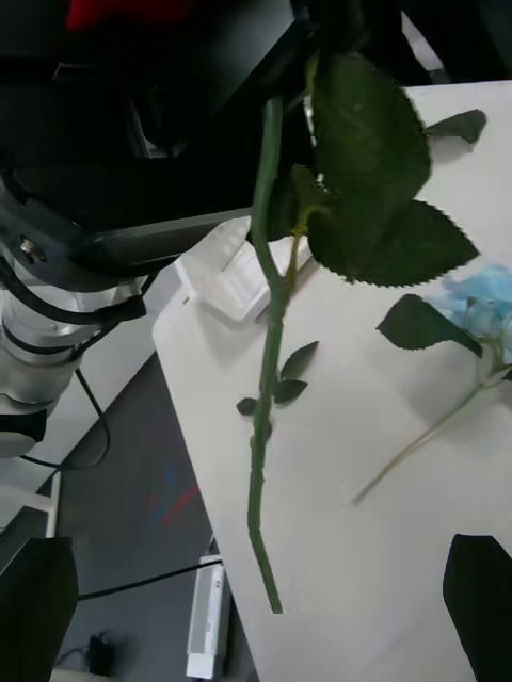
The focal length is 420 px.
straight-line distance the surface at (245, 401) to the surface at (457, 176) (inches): 16.8
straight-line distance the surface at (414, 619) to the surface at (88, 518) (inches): 99.8
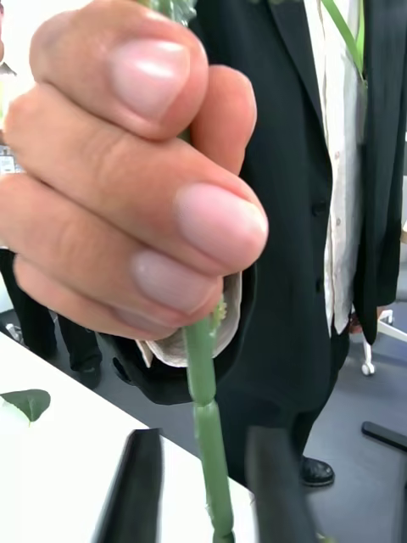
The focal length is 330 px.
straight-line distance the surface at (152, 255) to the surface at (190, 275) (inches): 0.4
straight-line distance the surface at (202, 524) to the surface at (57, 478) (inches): 8.4
